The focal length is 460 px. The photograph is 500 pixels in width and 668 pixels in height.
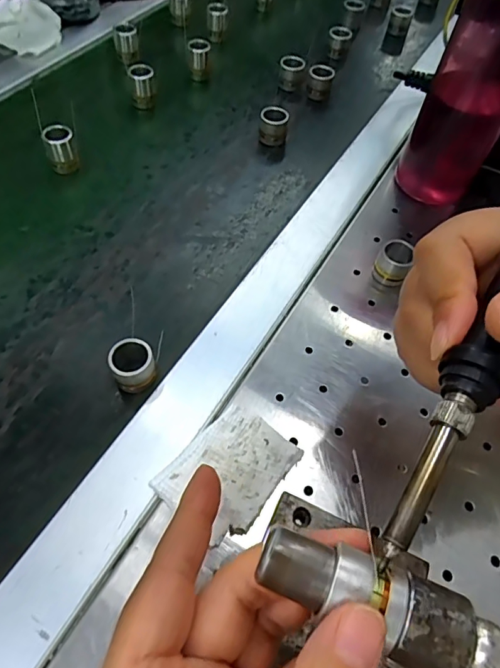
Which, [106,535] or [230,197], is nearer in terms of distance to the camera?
[106,535]

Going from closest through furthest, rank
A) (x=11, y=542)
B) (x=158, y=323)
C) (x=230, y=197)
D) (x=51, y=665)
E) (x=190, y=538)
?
(x=190, y=538) < (x=51, y=665) < (x=11, y=542) < (x=158, y=323) < (x=230, y=197)

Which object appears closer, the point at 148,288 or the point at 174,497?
the point at 174,497

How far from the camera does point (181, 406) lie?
0.267 m

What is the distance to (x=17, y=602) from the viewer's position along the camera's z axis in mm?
212

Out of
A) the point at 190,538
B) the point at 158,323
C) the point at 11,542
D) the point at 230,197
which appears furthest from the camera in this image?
the point at 230,197

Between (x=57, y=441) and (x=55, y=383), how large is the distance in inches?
1.44

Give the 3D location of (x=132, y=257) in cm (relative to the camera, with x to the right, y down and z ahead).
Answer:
(-8.4, -5.4, 33.0)

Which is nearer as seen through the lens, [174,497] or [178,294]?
[174,497]

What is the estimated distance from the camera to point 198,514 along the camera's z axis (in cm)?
17.6

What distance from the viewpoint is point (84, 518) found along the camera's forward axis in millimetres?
231

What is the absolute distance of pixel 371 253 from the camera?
337 millimetres

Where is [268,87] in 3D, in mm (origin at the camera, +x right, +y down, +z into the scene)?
(18, -246, 461)

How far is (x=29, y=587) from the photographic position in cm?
21.5

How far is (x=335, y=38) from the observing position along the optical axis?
1.658 ft

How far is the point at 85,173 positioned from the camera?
38.4 centimetres

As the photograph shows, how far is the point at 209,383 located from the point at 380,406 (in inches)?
4.05

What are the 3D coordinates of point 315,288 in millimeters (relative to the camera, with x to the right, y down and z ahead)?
(45, -31, 317)

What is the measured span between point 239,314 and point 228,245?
6.8cm

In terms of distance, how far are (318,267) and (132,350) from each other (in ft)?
0.472

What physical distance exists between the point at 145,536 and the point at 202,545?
0.073 m

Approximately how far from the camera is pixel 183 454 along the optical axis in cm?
24.6

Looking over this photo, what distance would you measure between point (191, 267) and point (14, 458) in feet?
0.541
